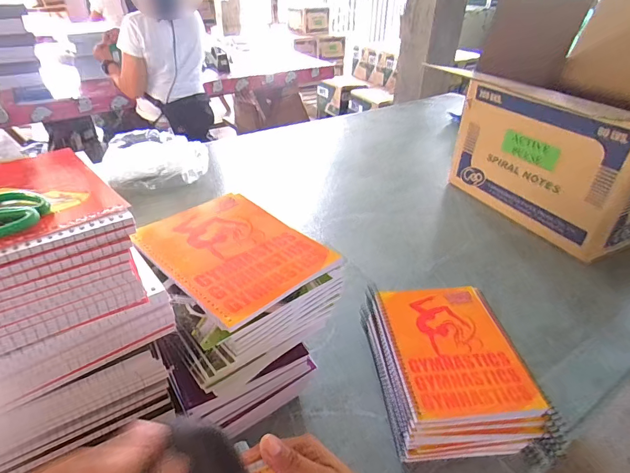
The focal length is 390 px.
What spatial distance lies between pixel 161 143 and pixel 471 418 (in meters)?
1.113

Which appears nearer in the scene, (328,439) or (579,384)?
(328,439)

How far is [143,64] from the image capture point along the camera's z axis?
167.7 cm

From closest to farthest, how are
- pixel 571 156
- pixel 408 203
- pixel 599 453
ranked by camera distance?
pixel 571 156, pixel 408 203, pixel 599 453

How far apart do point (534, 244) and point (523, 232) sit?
5.2 cm

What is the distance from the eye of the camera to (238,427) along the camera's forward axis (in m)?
0.475

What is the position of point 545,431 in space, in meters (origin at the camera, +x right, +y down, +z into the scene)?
(0.256, 0.216, 0.429)

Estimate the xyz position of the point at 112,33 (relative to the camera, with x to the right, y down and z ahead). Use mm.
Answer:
(-974, -972, 1860)

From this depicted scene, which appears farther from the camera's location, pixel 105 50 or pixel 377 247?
pixel 105 50

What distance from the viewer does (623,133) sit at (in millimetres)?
655

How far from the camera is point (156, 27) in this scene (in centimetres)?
163.2

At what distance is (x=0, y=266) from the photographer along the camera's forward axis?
237 mm

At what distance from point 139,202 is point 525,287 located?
35.39 inches

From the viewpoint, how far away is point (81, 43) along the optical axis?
83.82 inches

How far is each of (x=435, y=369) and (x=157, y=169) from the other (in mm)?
887

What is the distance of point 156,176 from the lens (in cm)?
104.2

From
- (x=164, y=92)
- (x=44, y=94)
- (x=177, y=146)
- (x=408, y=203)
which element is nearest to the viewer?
(x=408, y=203)

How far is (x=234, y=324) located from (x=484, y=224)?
770 mm

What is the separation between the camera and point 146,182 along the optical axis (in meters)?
1.035

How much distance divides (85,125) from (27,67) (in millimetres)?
545

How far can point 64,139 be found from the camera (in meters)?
2.245

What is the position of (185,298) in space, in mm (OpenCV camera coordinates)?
(-123, 58, 367)

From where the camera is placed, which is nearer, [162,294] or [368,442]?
[162,294]
